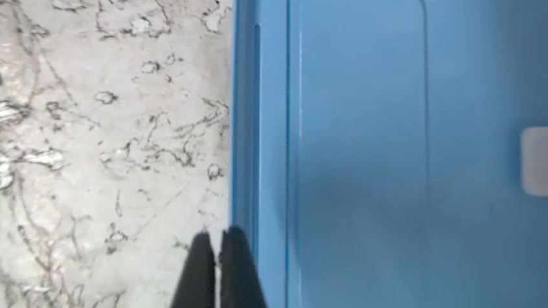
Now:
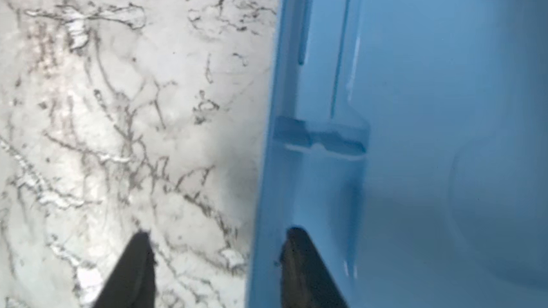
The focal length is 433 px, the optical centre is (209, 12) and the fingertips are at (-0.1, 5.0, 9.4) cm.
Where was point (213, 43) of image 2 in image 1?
[122, 181]
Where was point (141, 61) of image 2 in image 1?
[60, 198]
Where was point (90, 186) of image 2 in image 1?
out of view
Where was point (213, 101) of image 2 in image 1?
[122, 232]
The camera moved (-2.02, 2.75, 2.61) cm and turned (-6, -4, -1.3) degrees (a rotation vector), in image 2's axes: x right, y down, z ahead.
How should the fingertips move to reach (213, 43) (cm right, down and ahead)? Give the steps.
Match in image 1: (122, 181)
Lens distortion: small, but non-square pixels can throw off triangulation
Depth: about 12.0 cm
Right of the camera = (x - centre x) * depth / focal length = (213 - 209) * 12.0 / 433 = 0.1 cm
Down from the camera = (y - centre y) * depth / focal length = (43 - 12) * 12.0 / 433 = 0.9 cm
Offset = (right, down, depth) - fingertips = (0.1, 0.9, 12.0) - (-0.1, 5.0, 9.4) = (0.2, -4.1, 2.6) cm
If I closed now, would that point be between the fingertips? no
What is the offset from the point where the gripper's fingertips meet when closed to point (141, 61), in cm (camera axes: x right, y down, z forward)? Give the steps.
Match in image 1: (60, 198)
Lens distortion: small, but non-square pixels can throw off triangulation
Depth: about 12.3 cm
Right of the camera = (x - centre x) * depth / focal length = (141 - 209) * 12.3 / 433 = -1.9 cm
Down from the camera = (y - centre y) * depth / focal length = (61 - 12) * 12.3 / 433 = 1.4 cm
Offset = (right, down, depth) - fingertips = (-1.9, 1.4, 12.3) - (-0.1, 5.0, 9.4) = (-1.8, -3.6, 2.9) cm
If I closed now, would that point be between the fingertips? no
